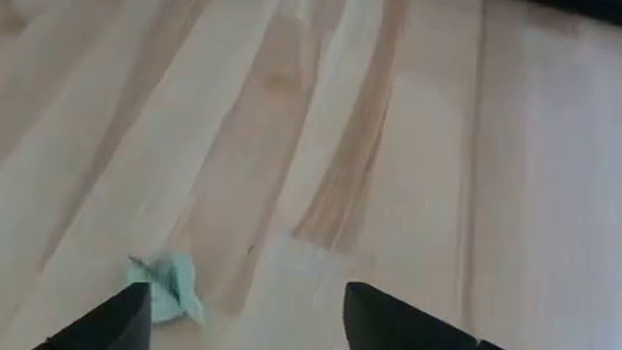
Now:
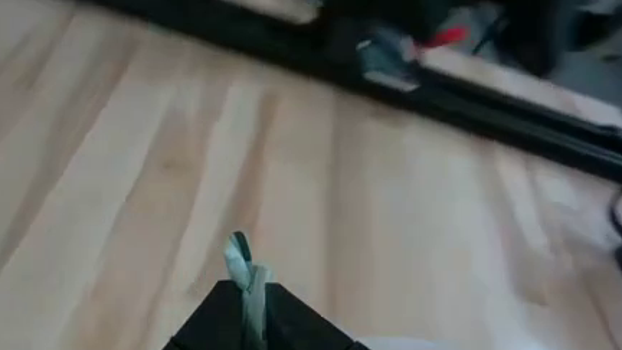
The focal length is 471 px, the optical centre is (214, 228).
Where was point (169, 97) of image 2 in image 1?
[276, 0]
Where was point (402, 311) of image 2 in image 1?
[564, 267]
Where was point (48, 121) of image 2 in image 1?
[140, 29]
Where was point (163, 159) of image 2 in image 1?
[269, 72]
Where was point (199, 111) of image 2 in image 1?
[312, 17]
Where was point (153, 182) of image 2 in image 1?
[257, 99]
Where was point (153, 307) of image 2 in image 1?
[255, 243]
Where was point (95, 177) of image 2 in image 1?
[191, 93]
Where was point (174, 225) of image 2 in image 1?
[281, 149]
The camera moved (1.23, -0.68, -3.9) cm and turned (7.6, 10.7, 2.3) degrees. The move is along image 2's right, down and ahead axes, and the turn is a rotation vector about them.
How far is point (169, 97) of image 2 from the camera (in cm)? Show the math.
Match in image 1: (276, 0)
Lens distortion: small
Corrected for the turn = (276, 0) rotated by (-7.6, -10.7, -2.3) degrees = (179, 73)
Disparity in y = 73 - 97 = -24 px
Pixels from centre = 73 - 228 = -155 px
Depth = (focal length * move down - pixels from centre * move ahead) / disparity = (471 * (-0.68) - (-155) * (-3.9)) / (-24) = (-320.28 - 604.5) / (-24) = -924.78 / (-24) = 38.5 cm
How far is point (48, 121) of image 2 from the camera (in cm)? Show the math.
Match in image 1: (140, 29)
Lens distortion: small
Corrected for the turn = (140, 29) rotated by (-7.6, -10.7, -2.3) degrees = (45, 96)
Disparity in y = 96 - 121 = -25 px
Pixels from centre = 96 - 228 = -132 px
Depth = (focal length * move down - pixels from centre * move ahead) / disparity = (471 * (-0.68) - (-132) * (-3.9)) / (-25) = (-320.28 - 514.8) / (-25) = -835.08 / (-25) = 33.4 cm
